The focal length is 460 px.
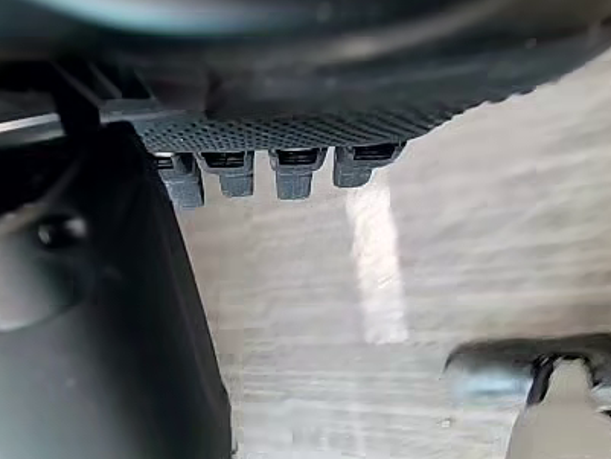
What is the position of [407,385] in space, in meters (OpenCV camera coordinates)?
(0.152, 0.232, 0.681)

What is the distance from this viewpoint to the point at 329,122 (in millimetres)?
73

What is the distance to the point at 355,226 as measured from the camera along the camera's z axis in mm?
686

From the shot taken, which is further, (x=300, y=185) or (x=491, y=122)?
(x=491, y=122)

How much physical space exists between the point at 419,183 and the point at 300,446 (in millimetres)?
483

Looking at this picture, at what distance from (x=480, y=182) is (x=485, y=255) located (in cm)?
9.3

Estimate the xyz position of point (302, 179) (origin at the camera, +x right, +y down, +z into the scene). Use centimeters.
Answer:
(-0.1, -1.4, 13.8)

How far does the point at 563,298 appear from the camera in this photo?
0.59 m

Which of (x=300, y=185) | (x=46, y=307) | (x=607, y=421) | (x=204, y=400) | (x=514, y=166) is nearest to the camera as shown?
(x=46, y=307)

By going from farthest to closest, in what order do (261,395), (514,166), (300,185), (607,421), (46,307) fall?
(261,395) > (514,166) > (607,421) > (300,185) > (46,307)

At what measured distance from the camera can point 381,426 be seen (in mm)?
705

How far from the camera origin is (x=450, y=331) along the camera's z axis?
64.6 centimetres

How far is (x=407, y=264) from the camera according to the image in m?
0.66

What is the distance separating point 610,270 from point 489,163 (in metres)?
0.18

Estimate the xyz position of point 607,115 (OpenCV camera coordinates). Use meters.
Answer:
(0.326, -0.121, 0.558)

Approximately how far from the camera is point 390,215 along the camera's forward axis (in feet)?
2.17

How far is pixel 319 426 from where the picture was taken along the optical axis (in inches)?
29.62

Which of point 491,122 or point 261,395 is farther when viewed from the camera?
point 261,395

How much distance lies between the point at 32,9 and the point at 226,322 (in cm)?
79.4

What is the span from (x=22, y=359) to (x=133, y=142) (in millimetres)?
30

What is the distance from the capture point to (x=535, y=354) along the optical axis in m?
0.60

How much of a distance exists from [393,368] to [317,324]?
13.4 centimetres

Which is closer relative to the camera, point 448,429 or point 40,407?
point 40,407
